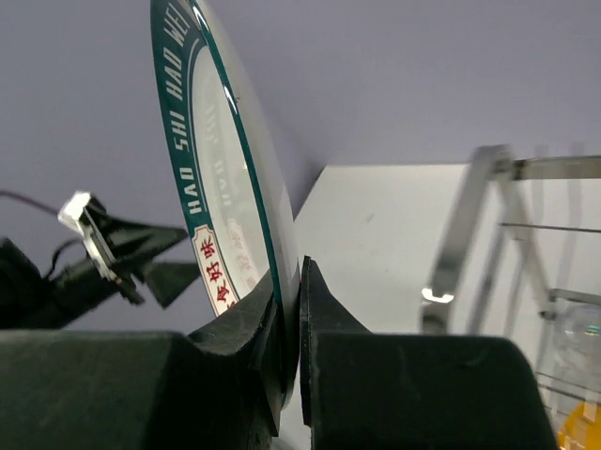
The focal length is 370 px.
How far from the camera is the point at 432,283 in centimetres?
26.9

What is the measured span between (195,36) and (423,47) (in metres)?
0.60

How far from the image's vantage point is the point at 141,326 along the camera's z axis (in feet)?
2.70

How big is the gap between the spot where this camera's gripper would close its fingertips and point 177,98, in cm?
13.8

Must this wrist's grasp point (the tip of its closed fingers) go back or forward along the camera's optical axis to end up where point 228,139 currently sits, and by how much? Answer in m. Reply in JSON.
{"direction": "forward", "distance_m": 0.057}

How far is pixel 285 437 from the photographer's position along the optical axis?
69.9 cm

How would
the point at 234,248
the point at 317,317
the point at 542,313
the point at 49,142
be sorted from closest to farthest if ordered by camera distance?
the point at 317,317, the point at 234,248, the point at 542,313, the point at 49,142

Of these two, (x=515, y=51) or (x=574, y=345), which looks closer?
(x=574, y=345)

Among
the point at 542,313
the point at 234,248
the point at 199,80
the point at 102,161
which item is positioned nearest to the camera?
the point at 199,80

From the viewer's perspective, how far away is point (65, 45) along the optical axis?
671 millimetres

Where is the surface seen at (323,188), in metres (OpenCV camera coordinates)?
(0.046, -0.102, 1.101)

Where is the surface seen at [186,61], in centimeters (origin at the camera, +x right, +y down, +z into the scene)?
(-6.4, -8.6, 19.4)

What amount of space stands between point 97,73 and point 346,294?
0.68 m

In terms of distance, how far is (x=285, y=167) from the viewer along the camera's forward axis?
1098mm

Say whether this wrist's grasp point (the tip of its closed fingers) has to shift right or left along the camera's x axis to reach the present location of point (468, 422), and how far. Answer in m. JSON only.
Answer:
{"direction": "right", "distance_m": 0.018}

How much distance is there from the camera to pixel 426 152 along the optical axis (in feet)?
2.92

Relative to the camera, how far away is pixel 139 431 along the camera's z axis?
0.03 meters

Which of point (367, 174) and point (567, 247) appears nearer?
point (567, 247)

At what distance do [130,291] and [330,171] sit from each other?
797mm

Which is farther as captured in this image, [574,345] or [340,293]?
[340,293]

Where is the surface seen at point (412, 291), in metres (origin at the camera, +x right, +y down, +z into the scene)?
(0.211, 0.137, 0.742)

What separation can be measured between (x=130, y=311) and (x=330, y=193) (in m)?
0.59

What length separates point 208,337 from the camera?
74 millimetres

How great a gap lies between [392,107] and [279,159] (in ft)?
1.25

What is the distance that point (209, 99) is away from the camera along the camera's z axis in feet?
0.66

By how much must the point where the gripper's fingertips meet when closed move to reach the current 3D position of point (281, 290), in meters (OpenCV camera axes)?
(-0.002, 0.001, -0.043)

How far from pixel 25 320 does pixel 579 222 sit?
82.7 cm
